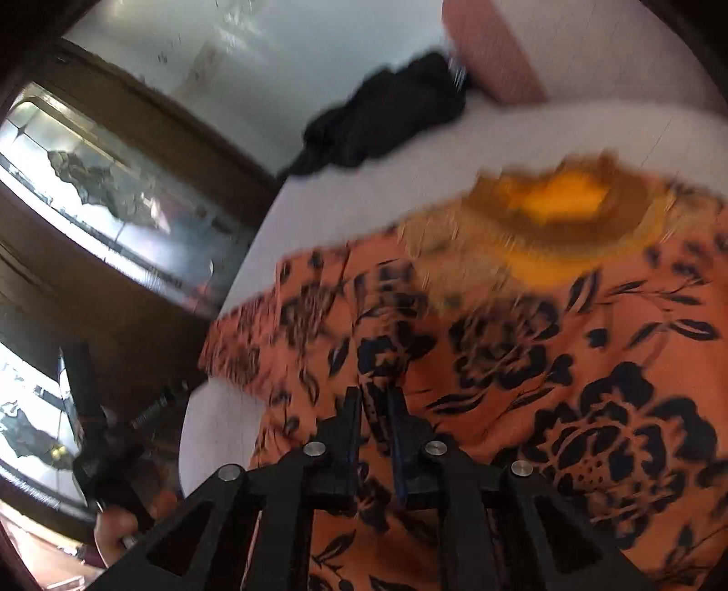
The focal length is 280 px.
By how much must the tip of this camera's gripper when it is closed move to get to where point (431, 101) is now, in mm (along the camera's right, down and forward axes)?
(87, -338, 174)

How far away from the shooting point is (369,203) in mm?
345

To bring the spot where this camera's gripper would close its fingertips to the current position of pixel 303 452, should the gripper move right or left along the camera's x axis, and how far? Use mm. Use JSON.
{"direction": "left", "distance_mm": 21}

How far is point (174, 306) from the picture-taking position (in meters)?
0.76

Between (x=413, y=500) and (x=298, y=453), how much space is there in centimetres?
3.8

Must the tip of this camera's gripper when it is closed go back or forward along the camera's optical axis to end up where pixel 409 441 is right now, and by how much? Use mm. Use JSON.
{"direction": "back", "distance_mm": 44}

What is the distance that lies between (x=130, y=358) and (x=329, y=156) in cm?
84.5

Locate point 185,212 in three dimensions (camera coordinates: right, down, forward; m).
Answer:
(-0.622, -0.346, 0.755)

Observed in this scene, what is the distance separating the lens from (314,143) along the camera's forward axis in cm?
41.5

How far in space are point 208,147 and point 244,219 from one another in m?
0.33

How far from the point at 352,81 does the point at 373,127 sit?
16.32 inches

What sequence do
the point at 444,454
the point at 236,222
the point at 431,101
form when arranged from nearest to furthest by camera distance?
the point at 444,454, the point at 431,101, the point at 236,222

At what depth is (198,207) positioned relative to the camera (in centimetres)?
78.1

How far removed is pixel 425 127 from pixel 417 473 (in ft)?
1.37

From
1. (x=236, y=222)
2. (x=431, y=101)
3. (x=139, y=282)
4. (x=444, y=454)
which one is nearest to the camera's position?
(x=444, y=454)

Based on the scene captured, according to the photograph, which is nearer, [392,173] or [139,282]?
[392,173]

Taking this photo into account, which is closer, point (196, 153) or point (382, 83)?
point (382, 83)

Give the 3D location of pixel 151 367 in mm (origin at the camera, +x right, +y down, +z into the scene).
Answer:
(-719, 173, 710)

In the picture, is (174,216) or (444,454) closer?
(444,454)

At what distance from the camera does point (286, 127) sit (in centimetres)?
77.5

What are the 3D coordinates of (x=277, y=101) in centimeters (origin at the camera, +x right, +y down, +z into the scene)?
(-29.4, -68.7, 66.8)

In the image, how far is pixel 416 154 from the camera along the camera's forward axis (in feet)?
1.10

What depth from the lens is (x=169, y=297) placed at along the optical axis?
0.75 meters

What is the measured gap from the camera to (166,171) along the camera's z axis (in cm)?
67.7

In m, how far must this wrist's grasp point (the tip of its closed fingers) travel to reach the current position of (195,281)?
0.91

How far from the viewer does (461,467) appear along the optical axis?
0.223 feet

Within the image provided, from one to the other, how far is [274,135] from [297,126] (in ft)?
0.40
